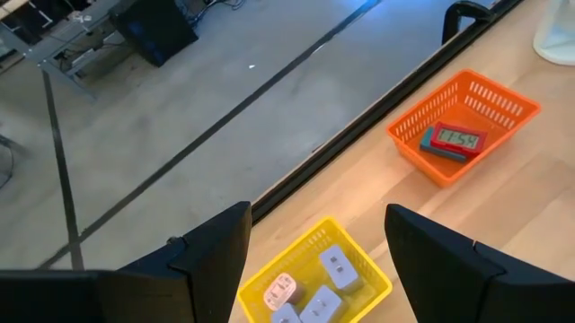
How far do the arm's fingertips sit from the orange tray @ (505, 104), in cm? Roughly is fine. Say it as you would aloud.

forty centimetres

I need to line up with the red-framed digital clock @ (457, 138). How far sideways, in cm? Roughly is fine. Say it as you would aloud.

twenty-one centimetres to the right

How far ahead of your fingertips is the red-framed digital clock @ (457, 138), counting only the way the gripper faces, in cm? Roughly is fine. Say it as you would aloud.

twenty-eight centimetres

